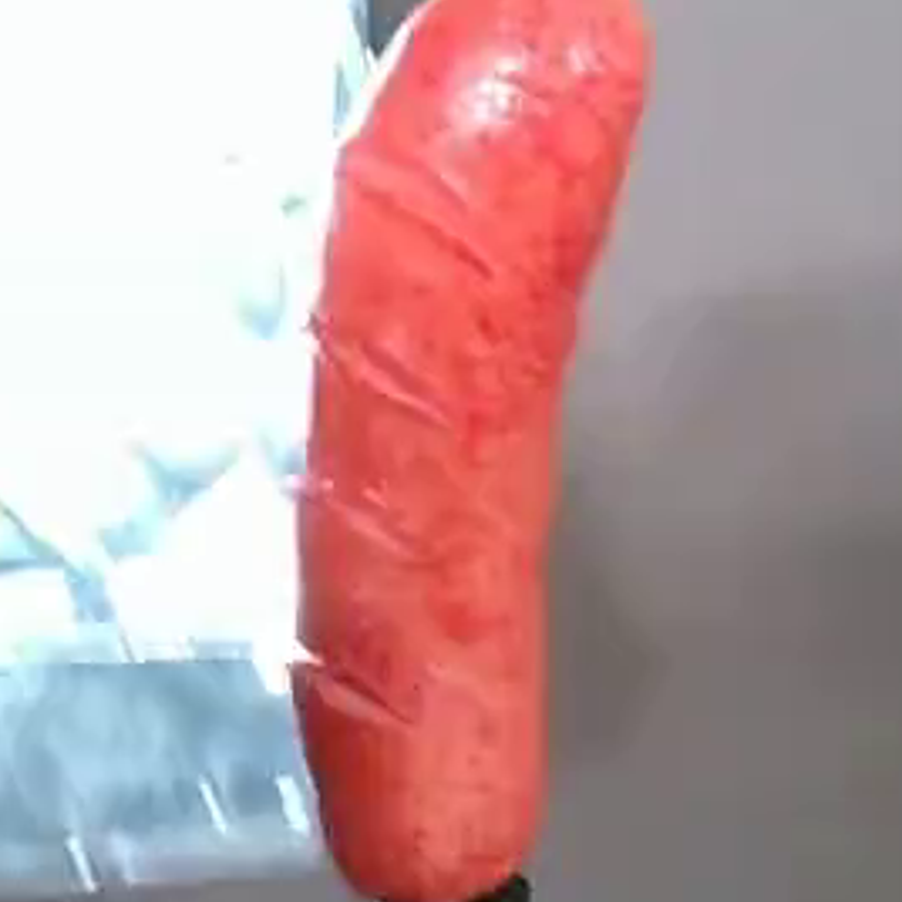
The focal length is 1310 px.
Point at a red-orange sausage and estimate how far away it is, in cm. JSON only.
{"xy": [489, 149], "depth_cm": 11.5}
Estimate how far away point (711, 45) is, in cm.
25.5
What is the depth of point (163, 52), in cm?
24.9
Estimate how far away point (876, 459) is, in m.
0.267
